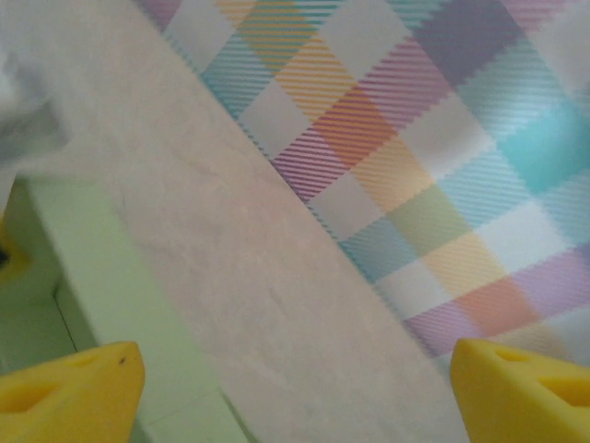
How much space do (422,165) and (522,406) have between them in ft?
1.548

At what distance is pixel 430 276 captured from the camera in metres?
0.567

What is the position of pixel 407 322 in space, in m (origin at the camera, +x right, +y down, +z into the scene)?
(0.199, 0.170, 0.616)

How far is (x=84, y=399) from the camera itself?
70 millimetres

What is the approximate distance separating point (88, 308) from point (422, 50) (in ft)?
1.498

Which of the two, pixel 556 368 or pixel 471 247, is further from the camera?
pixel 471 247

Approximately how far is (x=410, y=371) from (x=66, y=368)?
0.542 metres

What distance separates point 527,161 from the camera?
45.3 centimetres

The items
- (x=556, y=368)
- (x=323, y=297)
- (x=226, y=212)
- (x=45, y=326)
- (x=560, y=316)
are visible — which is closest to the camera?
(x=556, y=368)

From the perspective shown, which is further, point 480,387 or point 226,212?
point 226,212

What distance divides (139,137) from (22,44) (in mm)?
134

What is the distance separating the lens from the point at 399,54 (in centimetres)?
45.7

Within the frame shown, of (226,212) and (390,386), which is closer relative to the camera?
(226,212)

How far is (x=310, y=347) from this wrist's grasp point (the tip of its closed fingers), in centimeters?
34.0

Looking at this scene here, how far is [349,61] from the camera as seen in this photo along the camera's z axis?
48.2cm

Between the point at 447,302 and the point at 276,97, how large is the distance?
16.37 inches

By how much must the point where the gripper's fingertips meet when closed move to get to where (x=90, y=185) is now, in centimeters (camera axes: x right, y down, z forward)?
(-11.5, -5.6, 11.1)

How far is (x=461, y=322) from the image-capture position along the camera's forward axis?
58.0 centimetres

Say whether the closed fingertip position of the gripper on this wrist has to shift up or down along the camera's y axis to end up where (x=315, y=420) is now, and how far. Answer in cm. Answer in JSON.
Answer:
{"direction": "down", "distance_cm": 16.6}

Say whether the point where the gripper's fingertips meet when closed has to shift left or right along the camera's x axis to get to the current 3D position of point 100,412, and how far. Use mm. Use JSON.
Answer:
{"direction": "left", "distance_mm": 42}

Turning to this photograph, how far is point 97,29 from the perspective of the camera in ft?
1.441

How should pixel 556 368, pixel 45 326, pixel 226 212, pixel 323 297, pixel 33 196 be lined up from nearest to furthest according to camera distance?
1. pixel 556 368
2. pixel 33 196
3. pixel 45 326
4. pixel 226 212
5. pixel 323 297

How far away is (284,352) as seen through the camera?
384 mm

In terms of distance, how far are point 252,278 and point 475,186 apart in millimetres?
324

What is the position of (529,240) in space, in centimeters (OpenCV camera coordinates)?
(32.7, 2.4, 49.1)

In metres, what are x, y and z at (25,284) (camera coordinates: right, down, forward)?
(-0.161, 0.037, 0.217)

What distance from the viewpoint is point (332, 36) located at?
0.477 metres
